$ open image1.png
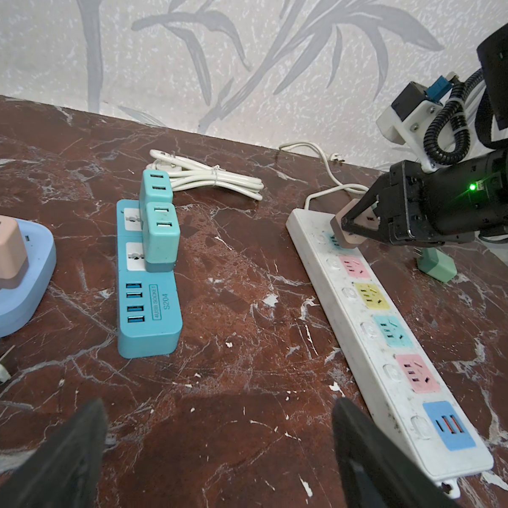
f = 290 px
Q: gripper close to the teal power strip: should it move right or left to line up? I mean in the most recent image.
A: Left.
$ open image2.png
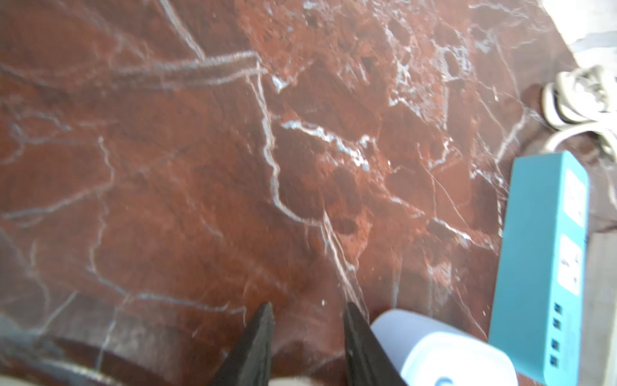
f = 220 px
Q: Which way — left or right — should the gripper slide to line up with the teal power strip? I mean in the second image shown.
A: Right.
